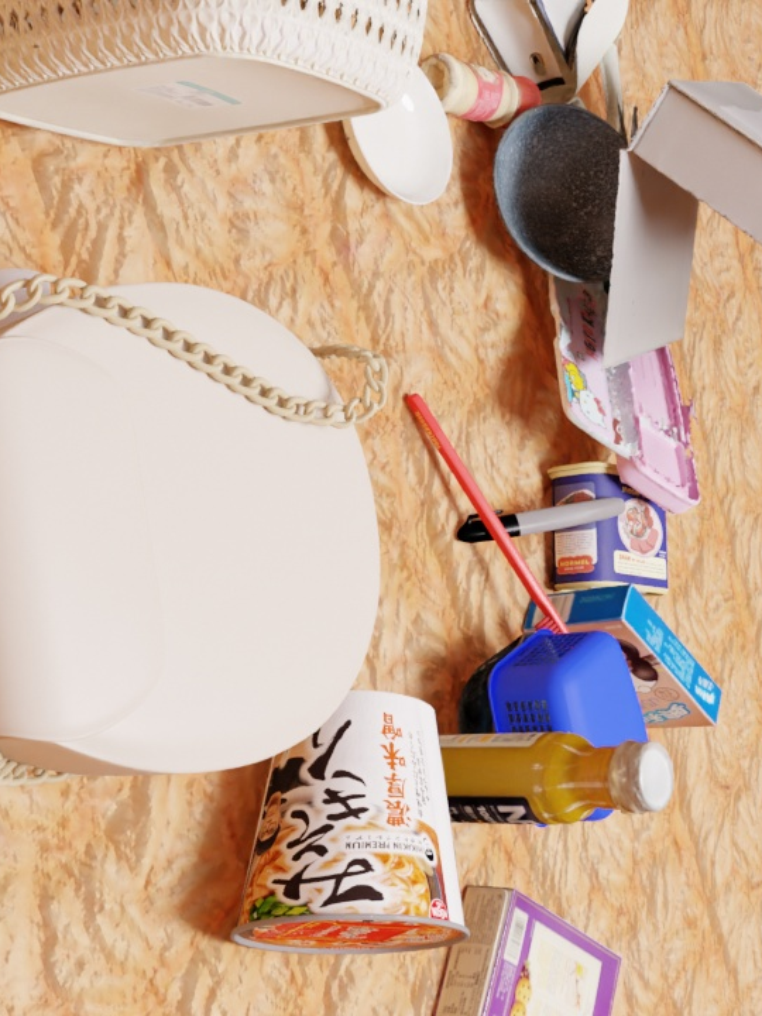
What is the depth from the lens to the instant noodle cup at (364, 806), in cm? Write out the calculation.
Edge pixels: (351, 691), (349, 953)
True size parallel to the image plane: about 14.2 cm
Size in pixels = sqrt((351 - 349)^2 + (953 - 691)^2) = 262 px
Focal length: about 1290 px
Distance = focal length * true size / size in pixels = 1290 * 14.2 / 262 = 69.9 cm
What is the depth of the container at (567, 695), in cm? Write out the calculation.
Edge pixels: (487, 688), (635, 689)
True size parallel to the image plane: about 9.5 cm
Size in pixels = sqrt((635 - 487)^2 + (689 - 688)^2) = 148 px
Distance = focal length * true size / size in pixels = 1290 * 9.5 / 148 = 82.8 cm
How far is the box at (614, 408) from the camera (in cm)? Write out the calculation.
Edge pixels: (549, 277), (694, 506)
True size parallel to the image plane: about 21.0 cm
Size in pixels = sqrt((694 - 549)^2 + (506 - 277)^2) = 271 px
Distance = focal length * true size / size in pixels = 1290 * 21.0 / 271 = 100.0 cm
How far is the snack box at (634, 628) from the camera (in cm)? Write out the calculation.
Edge pixels: (588, 588), (698, 725)
True size parallel to the image plane: about 13.1 cm
Size in pixels = sqrt((698 - 588)^2 + (725 - 588)^2) = 176 px
Distance = focal length * true size / size in pixels = 1290 * 13.1 / 176 = 96.0 cm
